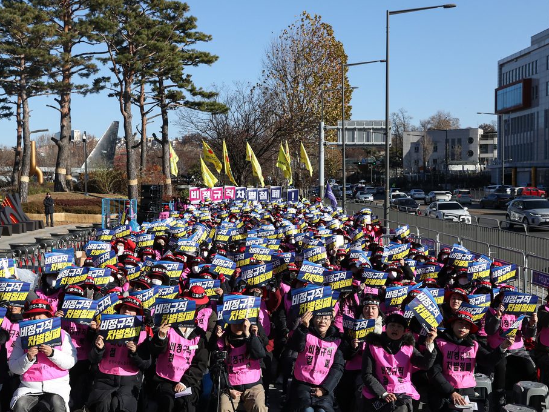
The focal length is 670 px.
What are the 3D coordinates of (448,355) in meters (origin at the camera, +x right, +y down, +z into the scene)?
(1.70, 1.46, 6.53)

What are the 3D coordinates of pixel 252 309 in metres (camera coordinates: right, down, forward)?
(-0.22, 1.05, 6.71)

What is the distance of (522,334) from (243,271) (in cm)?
360

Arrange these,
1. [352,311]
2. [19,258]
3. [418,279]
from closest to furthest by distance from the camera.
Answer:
1. [352,311]
2. [418,279]
3. [19,258]

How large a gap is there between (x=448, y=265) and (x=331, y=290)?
4.48 m

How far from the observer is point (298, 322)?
6929 millimetres

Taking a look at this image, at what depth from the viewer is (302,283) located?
8.75m

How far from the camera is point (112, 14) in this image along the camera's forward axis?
138ft

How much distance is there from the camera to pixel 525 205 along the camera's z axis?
3311 centimetres

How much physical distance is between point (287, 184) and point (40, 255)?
822 inches

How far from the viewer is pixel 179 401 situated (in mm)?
6359

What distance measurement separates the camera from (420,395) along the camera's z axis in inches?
259

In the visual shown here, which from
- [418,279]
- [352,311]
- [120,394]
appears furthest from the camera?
[418,279]

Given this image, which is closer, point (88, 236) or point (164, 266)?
point (164, 266)

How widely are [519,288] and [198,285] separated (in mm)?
9182

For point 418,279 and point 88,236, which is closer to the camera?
point 418,279

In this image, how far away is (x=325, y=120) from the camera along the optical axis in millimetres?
46966

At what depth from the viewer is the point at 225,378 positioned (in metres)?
6.59

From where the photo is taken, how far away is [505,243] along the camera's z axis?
669 inches

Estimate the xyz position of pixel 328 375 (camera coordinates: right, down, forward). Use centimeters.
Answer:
(54, 168, 659)

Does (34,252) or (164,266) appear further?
(34,252)

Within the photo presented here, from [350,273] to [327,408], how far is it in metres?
2.58

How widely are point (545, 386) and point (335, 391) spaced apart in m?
2.13
